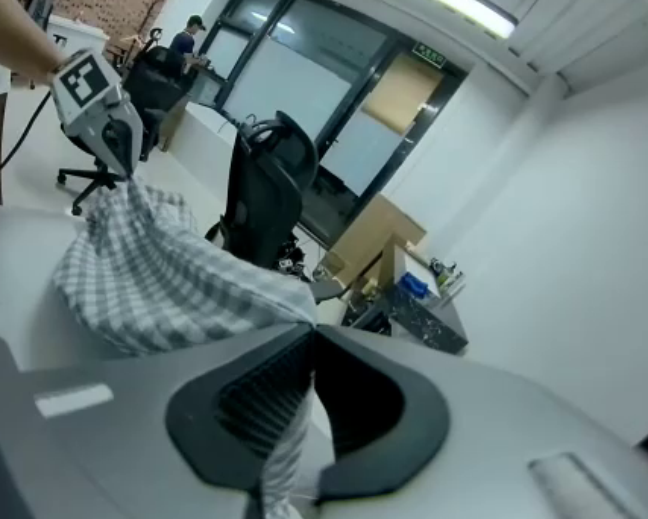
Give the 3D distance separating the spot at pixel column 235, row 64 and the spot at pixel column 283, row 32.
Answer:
My estimate is 0.78 m.
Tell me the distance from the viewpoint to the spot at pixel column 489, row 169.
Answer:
Its depth is about 1.57 m.
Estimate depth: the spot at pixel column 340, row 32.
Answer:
1.90 m, roughly.
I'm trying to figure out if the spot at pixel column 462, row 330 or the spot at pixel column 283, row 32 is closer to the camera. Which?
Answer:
The spot at pixel column 462, row 330, it seems.
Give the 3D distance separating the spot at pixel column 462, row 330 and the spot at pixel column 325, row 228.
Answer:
2.03 m or so.
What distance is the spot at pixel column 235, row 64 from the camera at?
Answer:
It's roughly 2.28 m from the lens.
